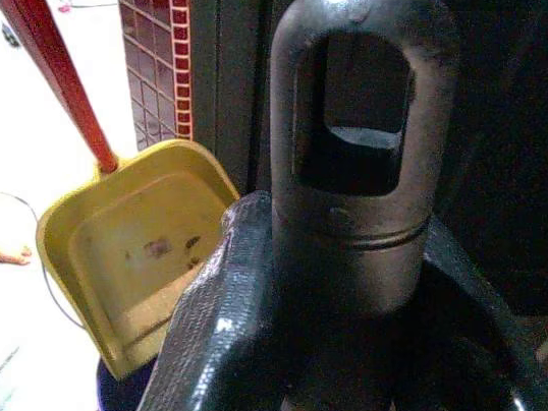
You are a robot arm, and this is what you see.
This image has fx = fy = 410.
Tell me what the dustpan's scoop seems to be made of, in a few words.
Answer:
Yellow plastic
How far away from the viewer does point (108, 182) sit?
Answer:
Approximately 55.2 cm.
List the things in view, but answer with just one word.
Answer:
Dustpan
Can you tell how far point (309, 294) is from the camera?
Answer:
Approximately 6.1 cm.
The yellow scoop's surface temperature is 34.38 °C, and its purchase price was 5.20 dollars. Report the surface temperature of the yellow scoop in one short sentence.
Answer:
The yellow scoop's surface temperature is 34.38 °C.
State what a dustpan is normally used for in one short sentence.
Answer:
It is used to collect dirt and debris swept up from the floor.
